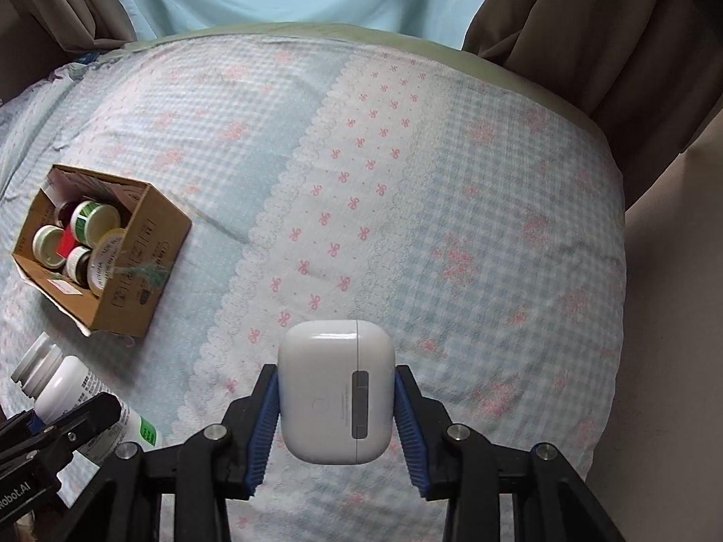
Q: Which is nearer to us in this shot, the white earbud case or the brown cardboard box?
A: The white earbud case
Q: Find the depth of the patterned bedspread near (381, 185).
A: 13.5 inches
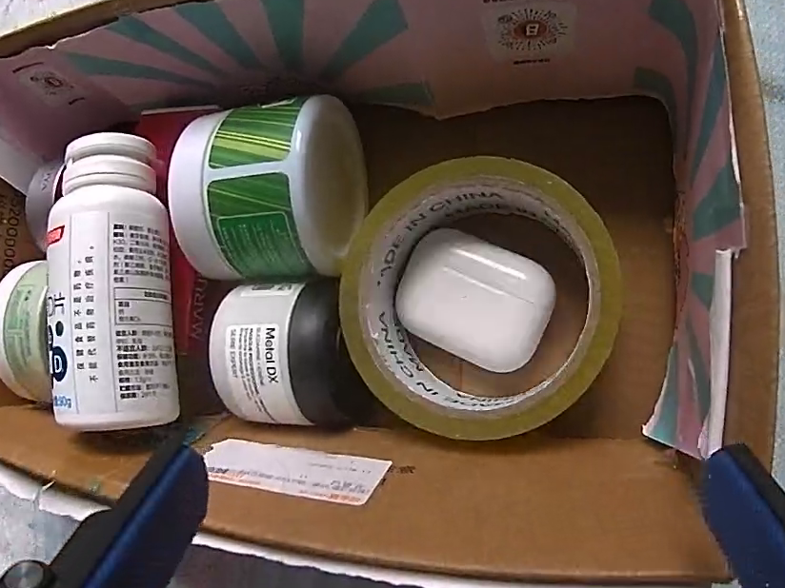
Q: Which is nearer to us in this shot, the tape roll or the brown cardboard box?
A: The brown cardboard box
